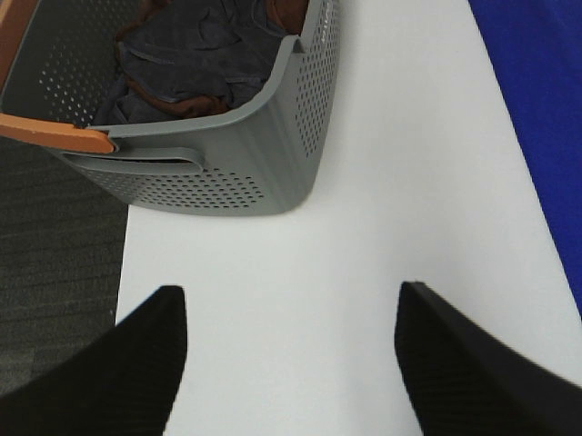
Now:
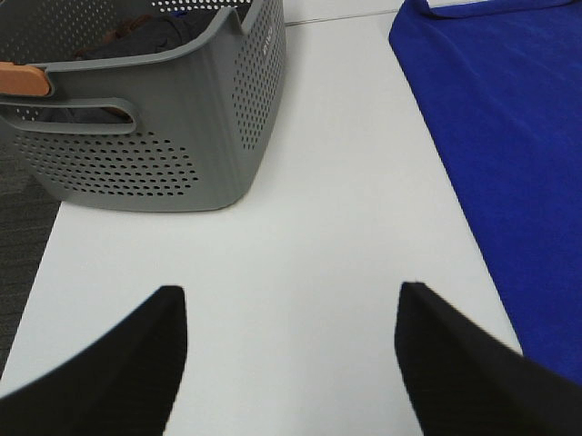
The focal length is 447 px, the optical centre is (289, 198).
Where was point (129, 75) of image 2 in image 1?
[194, 133]
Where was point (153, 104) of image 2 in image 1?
[218, 150]
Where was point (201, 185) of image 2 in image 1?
[266, 200]
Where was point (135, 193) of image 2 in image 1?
[202, 206]
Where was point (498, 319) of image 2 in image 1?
[577, 341]
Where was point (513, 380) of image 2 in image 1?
on the gripper
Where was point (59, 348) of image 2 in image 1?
hidden
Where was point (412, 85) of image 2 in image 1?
[488, 46]
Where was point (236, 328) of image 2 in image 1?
[313, 343]
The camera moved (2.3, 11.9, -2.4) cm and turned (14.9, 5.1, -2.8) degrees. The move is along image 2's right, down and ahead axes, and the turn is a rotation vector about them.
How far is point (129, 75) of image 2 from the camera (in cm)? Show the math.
In image 1: (194, 133)
Lens distortion: small
Corrected for the turn = (194, 133) rotated by (-14.9, -5.1, 2.8) degrees = (152, 244)
Parallax in y = 244 - 75 = 169 px
Pixels from centre = 244 - 198 = 46 px
Depth = (focal length * move down - pixels from centre * move ahead) / parallax = (447 * 11.9 - 46 * (-2.4)) / 169 = (5319.3 - (-110.4)) / 169 = 5429.7 / 169 = 32.1 cm
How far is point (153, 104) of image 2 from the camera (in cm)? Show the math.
In image 1: (218, 150)
Lens distortion: small
Corrected for the turn = (218, 150) rotated by (-14.9, -5.1, 2.8) degrees = (175, 263)
Parallax in y = 263 - 104 = 159 px
Pixels from centre = 263 - 198 = 65 px
Depth = (focal length * move down - pixels from centre * move ahead) / parallax = (447 * 11.9 - 65 * (-2.4)) / 159 = (5319.3 - (-156)) / 159 = 5475.3 / 159 = 34.4 cm
